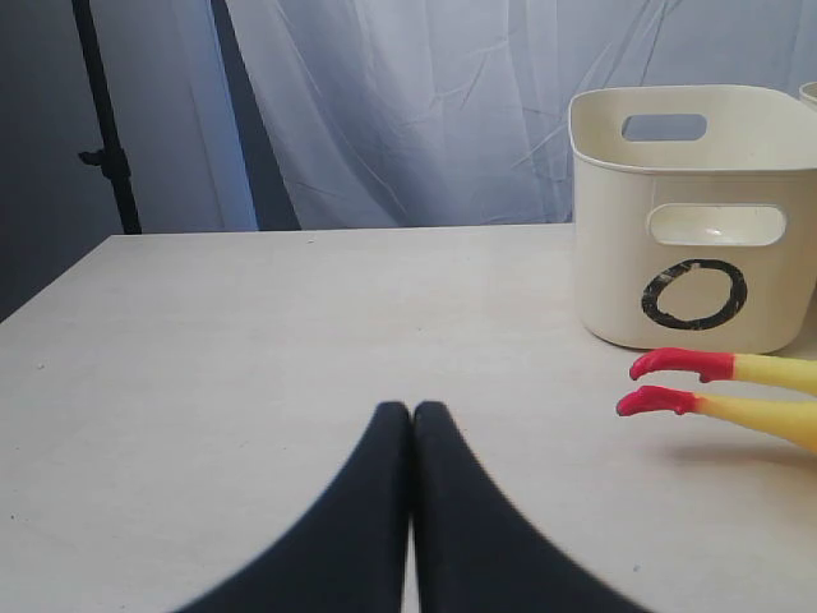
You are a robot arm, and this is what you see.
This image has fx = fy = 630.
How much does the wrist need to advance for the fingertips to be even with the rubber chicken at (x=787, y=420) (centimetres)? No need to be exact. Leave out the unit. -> 20
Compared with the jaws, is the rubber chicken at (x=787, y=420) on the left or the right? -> right
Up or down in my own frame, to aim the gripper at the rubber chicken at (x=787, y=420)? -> down
